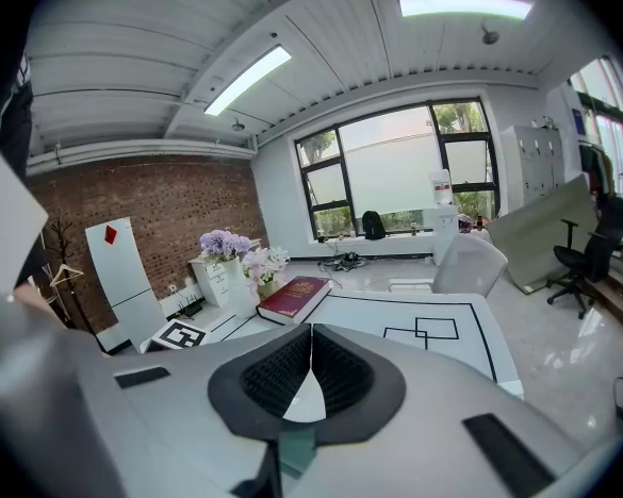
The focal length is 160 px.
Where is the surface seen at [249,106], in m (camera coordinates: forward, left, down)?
(2.017, 1.011, -2.305)

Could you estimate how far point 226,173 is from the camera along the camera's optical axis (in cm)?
296.2

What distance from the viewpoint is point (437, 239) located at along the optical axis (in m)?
1.96

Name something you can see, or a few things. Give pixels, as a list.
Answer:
- brick wall (157, 211)

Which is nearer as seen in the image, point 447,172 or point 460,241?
point 460,241

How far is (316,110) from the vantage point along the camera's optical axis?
2330mm

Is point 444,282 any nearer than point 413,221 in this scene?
Yes

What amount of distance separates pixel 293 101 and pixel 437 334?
3.30 meters

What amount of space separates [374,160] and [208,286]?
3442 millimetres

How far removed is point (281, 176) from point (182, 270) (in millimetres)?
2614

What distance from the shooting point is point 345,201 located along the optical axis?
3007mm

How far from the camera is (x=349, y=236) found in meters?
3.17

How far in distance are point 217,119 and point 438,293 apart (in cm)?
362.3

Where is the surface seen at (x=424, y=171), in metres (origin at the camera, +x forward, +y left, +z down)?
(2.200, -1.877, -1.295)

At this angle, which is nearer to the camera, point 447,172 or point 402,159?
point 447,172

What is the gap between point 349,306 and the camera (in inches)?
18.15

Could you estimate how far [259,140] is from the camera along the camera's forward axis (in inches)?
120.81

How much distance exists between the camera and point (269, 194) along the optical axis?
3515mm
